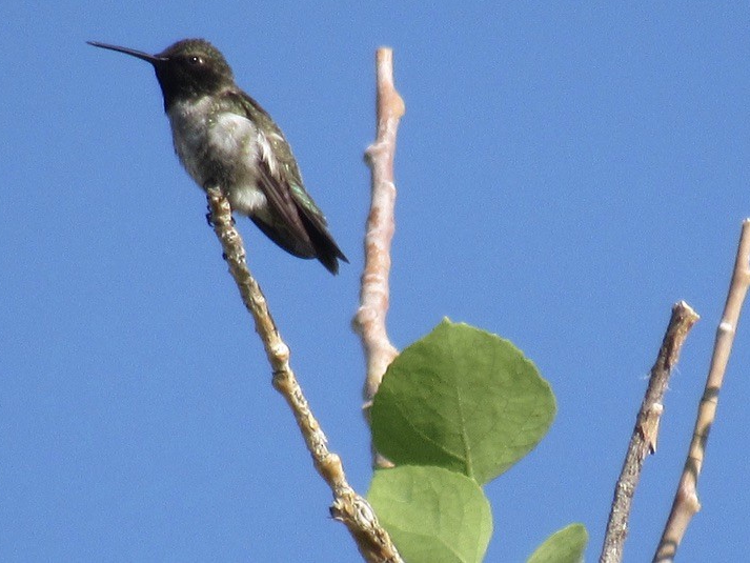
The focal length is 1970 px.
### is the pale tree branch located at 379,237 thinner than 20 millimetres across
Answer yes or no.
yes

### Tell me the distance from the viewpoint to the pale tree branch located at 379,237.
556 millimetres

### Would the green leaf located at 461,404 make it through a 30 millimetres-wide passage? Answer yes or no.
no

### Report the depth value at the green leaf located at 461,404.
486 millimetres

